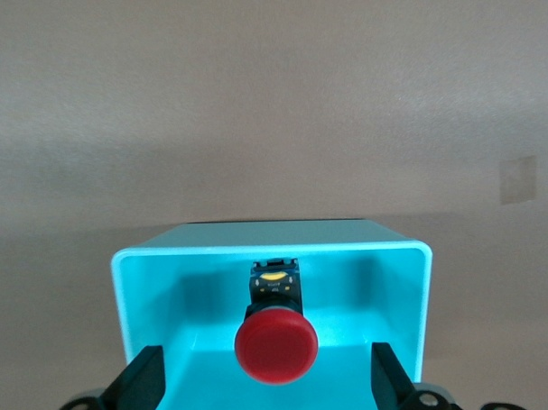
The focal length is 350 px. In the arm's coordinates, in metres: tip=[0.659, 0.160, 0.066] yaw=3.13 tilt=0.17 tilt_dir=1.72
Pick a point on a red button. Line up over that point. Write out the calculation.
Red button: at (275, 341)
Where the gripper would land: (269, 352)
Error right in the image ≈ 0.003 m
Error up in the image ≈ 0.010 m
Image right, in the arm's axes = (cos(yaw), sin(yaw)) = (cos(3.13), sin(3.13)) = (-1.000, 0.012)
Image up, in the arm's axes = (-sin(yaw), cos(yaw)) = (-0.012, -1.000)
Move = error right * image right + error up * image up = 0.003 * (-1.000, 0.012) + 0.010 * (-0.012, -1.000) = (-0.003, -0.010) m
Target = tip + move = (0.659, 0.160) + (-0.003, -0.010) = (0.656, 0.150) m
Distance to move = sqrt((-0.003)^2 + (-0.010)^2) = 0.010 m
Lined up to begin with (within 0.02 m)? 0.010 < 0.02, so yes
